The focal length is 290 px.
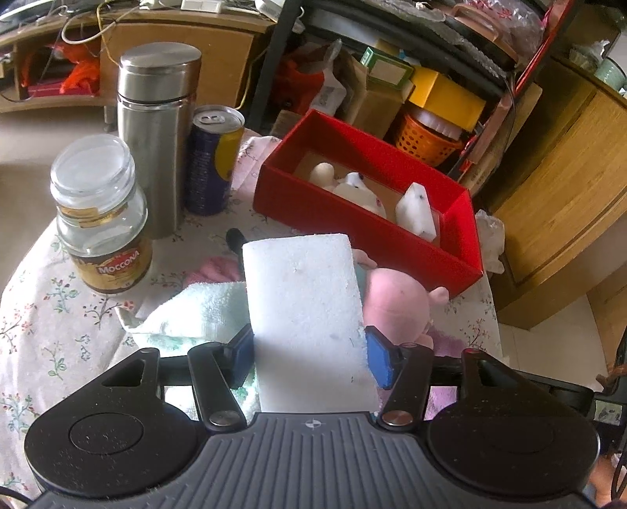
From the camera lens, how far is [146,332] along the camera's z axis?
0.18 m

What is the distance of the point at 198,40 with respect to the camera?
0.47 meters

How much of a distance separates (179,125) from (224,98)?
511 mm

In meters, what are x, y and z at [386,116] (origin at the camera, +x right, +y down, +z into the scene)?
(0.205, -0.410, 0.720)

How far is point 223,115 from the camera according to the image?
0.786ft

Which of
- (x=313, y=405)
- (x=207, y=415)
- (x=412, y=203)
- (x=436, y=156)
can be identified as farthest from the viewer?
(x=436, y=156)

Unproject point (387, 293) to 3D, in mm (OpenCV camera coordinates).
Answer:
(56, 22, 215)

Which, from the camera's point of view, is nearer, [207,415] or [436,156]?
[207,415]

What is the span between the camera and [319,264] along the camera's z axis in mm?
130

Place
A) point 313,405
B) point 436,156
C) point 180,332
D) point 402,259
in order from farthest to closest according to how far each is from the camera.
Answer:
point 436,156 > point 402,259 > point 180,332 > point 313,405

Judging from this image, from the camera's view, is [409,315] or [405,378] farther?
[409,315]

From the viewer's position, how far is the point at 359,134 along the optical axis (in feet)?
1.32

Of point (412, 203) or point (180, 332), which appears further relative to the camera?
point (412, 203)

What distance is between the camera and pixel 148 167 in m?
0.20

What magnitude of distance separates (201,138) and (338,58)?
631 mm

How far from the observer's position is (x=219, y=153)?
0.784 ft

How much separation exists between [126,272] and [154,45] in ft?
0.59

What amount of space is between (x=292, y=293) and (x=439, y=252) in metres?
0.23

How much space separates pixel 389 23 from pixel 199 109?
48.1 centimetres

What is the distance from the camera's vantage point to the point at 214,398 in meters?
0.07

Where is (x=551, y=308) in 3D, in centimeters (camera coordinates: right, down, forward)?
(73.9, 13.7, 67.7)

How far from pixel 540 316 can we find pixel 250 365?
975 mm

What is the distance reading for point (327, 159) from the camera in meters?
0.44
